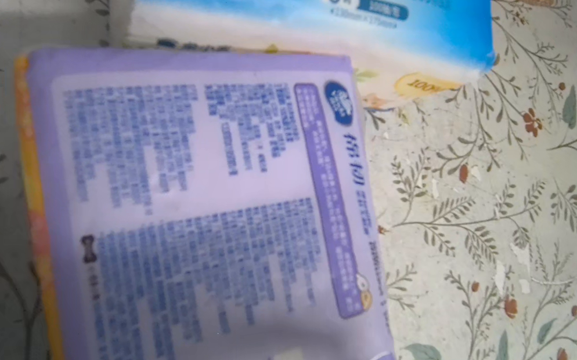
greater camera distance (point (138, 27), point (38, 220)) = Point (138, 27).
viewer distance to the lavender pack located at (206, 231) = 9 cm.
nearest to cam (point (505, 269)|point (319, 121)) = Point (319, 121).
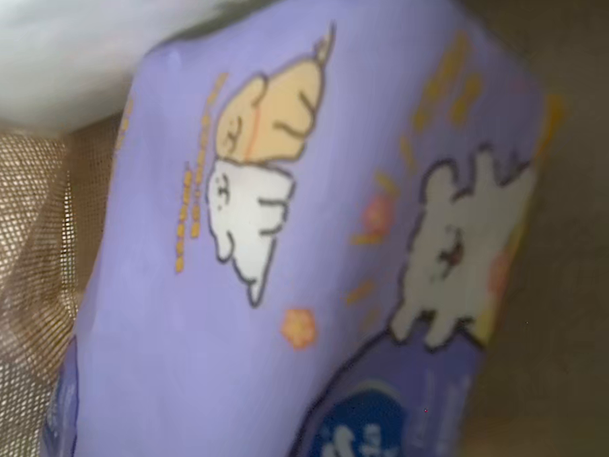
viewer distance to the lavender tissue pack located at (260, 289) = 7 cm.
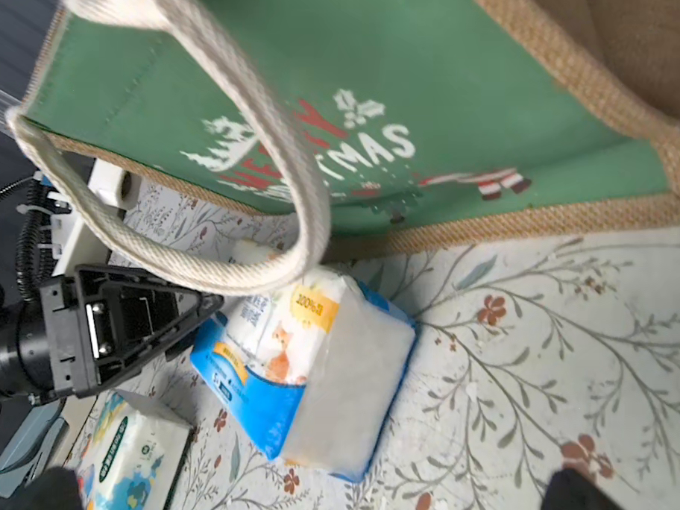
viewer distance to point (136, 441) = 39 cm.
